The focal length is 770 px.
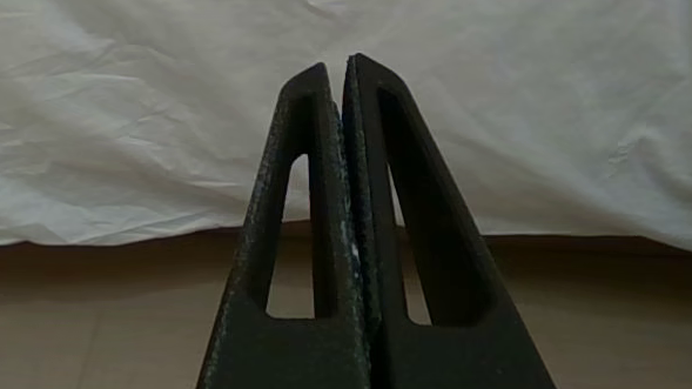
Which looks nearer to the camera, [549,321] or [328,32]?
[328,32]

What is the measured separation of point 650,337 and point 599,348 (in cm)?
5.9

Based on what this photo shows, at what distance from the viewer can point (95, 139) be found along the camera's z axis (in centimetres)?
62.7

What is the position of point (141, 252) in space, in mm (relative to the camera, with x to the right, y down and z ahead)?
(-243, 67, 903)

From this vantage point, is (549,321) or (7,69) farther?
(549,321)

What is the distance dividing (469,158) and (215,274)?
378 millimetres

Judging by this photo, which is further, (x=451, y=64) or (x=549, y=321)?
(x=549, y=321)

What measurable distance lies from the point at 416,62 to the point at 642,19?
16.9 centimetres

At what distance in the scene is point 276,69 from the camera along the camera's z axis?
0.599 metres

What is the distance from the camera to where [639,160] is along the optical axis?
649mm

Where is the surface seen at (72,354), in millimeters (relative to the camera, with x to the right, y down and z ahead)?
(-291, 169, 811)

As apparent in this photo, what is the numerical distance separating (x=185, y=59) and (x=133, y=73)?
4.5 centimetres

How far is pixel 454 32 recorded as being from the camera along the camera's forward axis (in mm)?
581

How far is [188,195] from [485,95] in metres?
0.270

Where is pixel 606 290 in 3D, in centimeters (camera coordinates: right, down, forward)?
(29.2, 10.6, 91.7)

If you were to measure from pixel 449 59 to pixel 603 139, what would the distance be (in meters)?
0.146

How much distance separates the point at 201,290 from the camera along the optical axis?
34.56 inches

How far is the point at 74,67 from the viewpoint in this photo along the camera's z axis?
59.3 centimetres

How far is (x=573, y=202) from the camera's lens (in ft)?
2.166

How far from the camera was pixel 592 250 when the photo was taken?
0.953m

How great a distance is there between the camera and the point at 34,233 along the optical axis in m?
0.679
